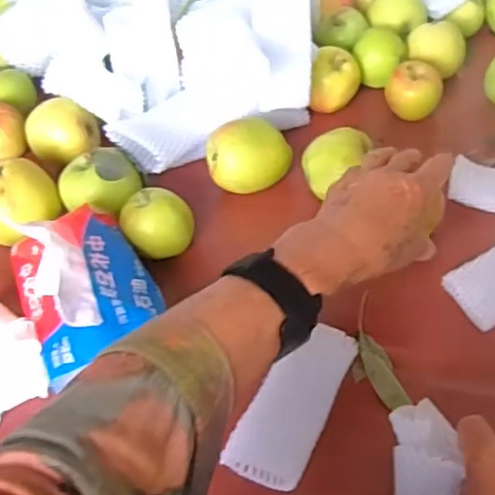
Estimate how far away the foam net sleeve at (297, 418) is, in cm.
44.2
